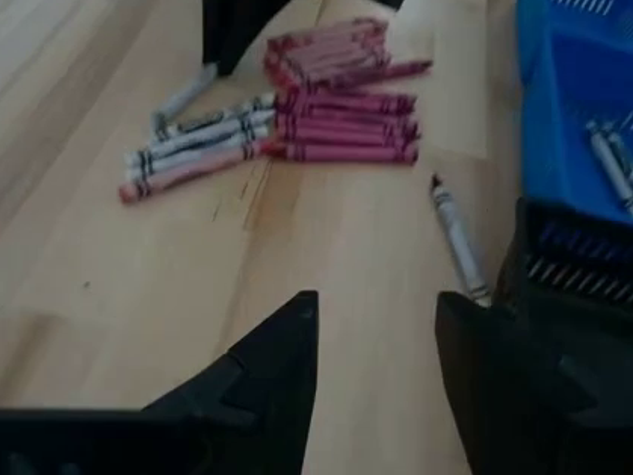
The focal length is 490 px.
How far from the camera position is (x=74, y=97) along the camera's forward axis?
0.951 ft

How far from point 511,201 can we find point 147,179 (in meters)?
0.21

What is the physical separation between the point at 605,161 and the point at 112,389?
1.030ft

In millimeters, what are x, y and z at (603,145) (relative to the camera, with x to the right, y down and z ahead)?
(192, -61, 316)

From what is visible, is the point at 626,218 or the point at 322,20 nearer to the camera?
the point at 626,218

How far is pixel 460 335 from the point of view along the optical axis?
8.9 centimetres

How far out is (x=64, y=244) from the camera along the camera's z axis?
0.775ft

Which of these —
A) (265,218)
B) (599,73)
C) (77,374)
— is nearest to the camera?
(77,374)

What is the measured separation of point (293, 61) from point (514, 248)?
0.637 feet

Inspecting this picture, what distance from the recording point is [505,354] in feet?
0.24

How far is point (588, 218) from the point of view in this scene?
0.721ft

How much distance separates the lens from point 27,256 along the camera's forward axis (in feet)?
0.76

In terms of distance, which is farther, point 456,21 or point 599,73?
point 456,21

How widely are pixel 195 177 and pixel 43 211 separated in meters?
0.07

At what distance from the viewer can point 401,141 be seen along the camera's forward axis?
299 millimetres

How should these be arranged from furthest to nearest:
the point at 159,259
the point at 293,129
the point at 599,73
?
the point at 599,73 > the point at 293,129 > the point at 159,259

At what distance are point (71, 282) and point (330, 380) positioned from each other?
12.5 centimetres

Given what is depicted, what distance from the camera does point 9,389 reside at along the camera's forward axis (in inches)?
7.78

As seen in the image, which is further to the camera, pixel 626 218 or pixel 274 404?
pixel 626 218

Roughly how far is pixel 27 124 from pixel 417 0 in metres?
0.31

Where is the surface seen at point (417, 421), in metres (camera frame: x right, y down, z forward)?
(0.044, 0.080, 0.212)

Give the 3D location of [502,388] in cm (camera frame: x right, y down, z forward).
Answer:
(2.8, 2.3, 7.3)

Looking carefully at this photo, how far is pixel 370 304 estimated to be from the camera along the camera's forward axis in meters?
0.24
